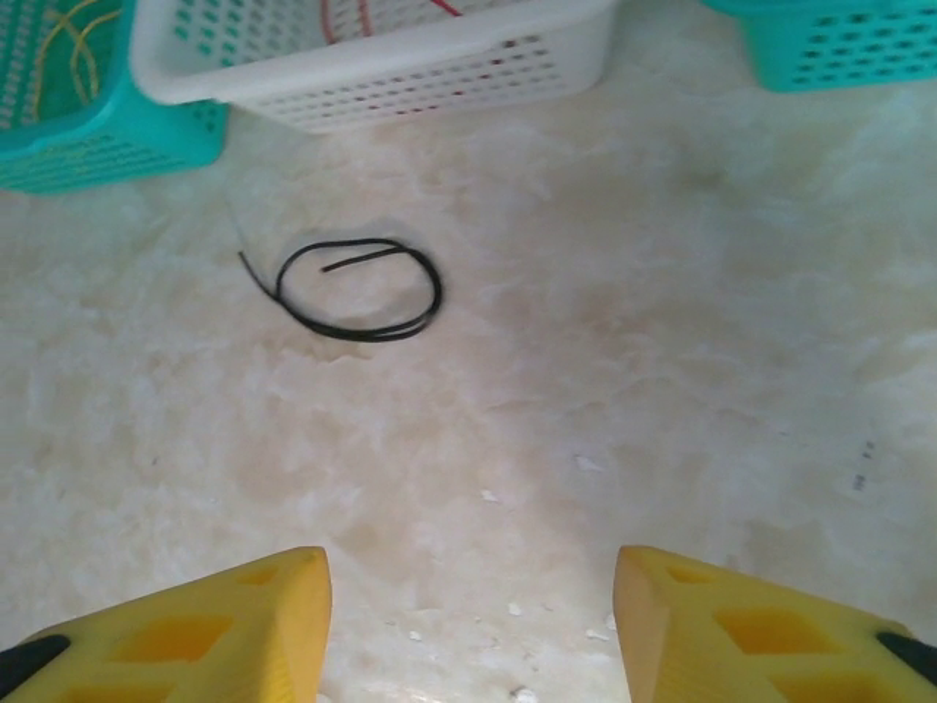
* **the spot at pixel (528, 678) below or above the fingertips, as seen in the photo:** Below
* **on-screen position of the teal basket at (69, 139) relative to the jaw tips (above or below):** Above
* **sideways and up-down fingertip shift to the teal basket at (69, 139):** Left by 8.5 in, then up by 1.7 in
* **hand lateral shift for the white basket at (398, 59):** Left by 1.1 in
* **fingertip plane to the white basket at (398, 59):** 7.8 in
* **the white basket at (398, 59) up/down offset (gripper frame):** Up by 3.2 in
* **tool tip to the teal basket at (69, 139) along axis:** 10.3 in
